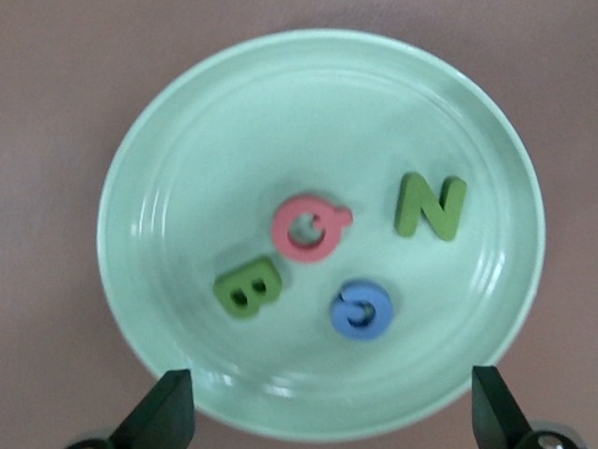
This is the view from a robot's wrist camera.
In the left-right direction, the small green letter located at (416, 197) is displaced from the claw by 3.6 centimetres to the right.
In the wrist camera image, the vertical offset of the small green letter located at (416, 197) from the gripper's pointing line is 5.5 centimetres up.
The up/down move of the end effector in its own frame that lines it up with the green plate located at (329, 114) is 9.3 centimetres up.
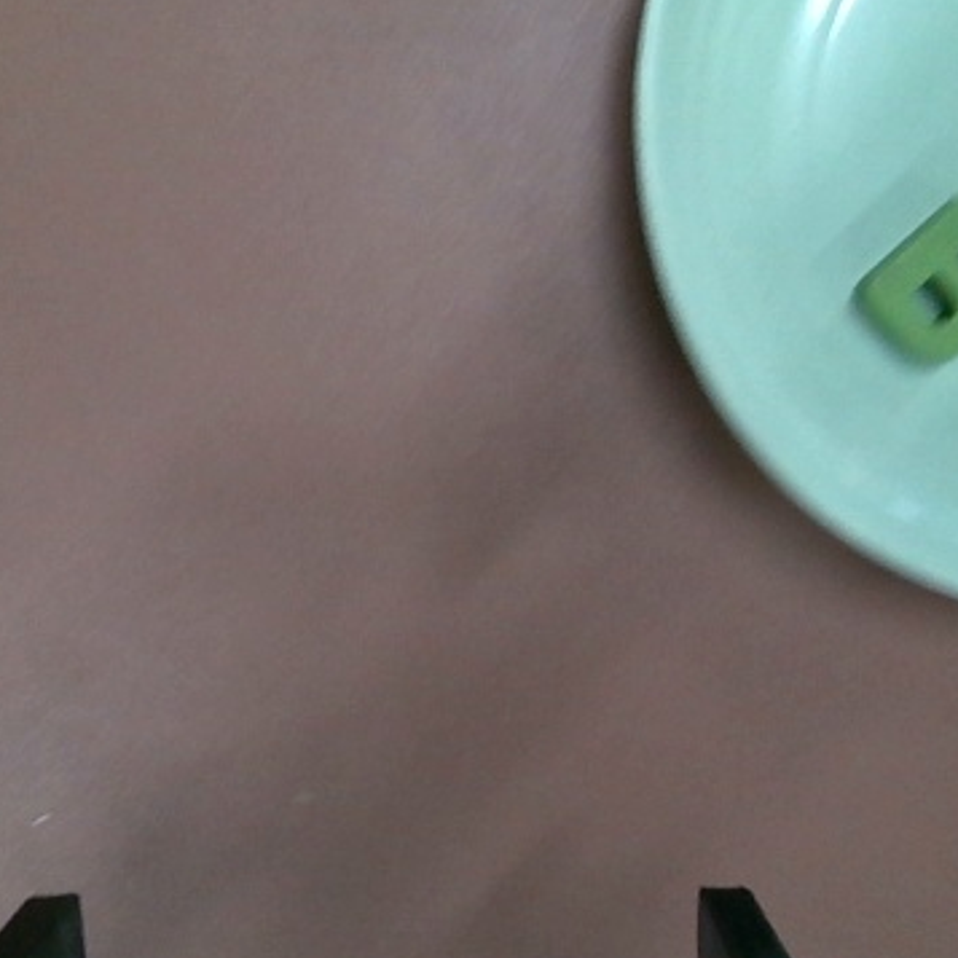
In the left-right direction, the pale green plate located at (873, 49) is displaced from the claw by 9.6 centimetres to the right.
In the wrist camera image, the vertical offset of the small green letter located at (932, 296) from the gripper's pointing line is 10.2 centimetres up.
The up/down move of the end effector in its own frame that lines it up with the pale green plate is 15.1 centimetres up.
